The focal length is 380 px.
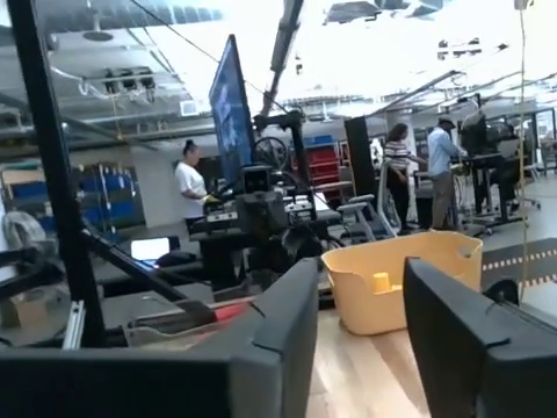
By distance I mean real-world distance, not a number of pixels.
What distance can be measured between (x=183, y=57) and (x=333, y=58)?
1.907 meters

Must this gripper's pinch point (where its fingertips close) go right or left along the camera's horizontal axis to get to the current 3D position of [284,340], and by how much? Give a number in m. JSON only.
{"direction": "left", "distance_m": 0.021}

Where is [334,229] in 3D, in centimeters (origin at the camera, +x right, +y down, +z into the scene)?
(20.3, 7.3, 133.0)

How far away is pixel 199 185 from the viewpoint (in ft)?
13.353

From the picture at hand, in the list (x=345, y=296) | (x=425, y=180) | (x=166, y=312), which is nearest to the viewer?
(x=345, y=296)

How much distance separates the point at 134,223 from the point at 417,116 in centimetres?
412.6

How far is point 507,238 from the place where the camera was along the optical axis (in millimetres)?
4328

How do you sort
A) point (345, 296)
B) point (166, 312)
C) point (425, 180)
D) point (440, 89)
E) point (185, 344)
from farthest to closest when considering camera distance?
point (440, 89) → point (425, 180) → point (166, 312) → point (185, 344) → point (345, 296)

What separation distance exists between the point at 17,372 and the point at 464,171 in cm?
546.5

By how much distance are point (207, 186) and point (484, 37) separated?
4.313 m

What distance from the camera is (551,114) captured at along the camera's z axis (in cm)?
516.7

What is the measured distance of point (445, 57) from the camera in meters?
5.045

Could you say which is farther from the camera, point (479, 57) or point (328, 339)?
point (479, 57)

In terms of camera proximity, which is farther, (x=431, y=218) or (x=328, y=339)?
(x=431, y=218)

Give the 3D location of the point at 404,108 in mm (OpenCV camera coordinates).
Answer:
(1809, -1437, 5244)

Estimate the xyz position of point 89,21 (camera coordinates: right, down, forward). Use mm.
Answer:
(-1701, -1706, 3624)

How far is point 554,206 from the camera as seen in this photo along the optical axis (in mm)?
5024

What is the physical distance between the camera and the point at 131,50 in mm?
4707

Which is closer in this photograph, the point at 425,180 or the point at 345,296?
the point at 345,296

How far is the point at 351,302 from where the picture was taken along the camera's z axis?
622 millimetres

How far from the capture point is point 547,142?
5.223m

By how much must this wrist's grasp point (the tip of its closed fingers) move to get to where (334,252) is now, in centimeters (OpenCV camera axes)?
(9.5, 7.0, 66.0)

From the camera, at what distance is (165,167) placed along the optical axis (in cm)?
497.5

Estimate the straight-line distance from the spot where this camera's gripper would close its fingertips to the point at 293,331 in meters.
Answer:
0.041

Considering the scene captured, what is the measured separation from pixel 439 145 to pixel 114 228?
4.191 meters

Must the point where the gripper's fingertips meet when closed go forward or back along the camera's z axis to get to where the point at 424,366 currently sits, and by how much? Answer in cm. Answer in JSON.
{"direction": "back", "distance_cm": 2.2}

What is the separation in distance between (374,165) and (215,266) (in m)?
3.355
